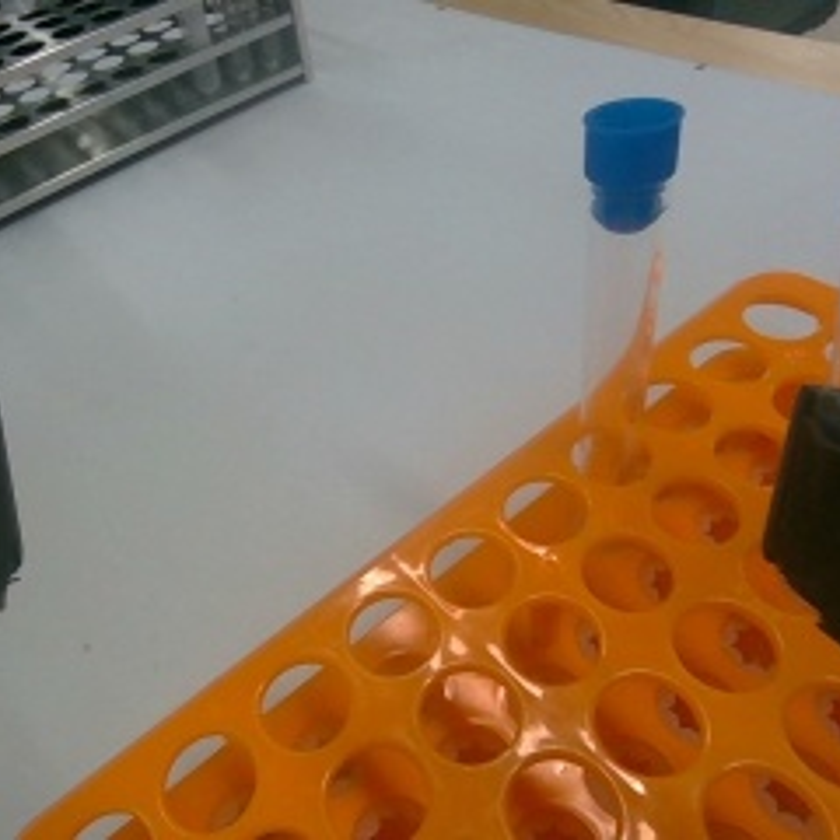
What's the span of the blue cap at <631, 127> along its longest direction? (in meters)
0.02 metres

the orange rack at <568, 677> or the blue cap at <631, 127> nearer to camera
the blue cap

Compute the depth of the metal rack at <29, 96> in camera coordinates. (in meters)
0.40 metres

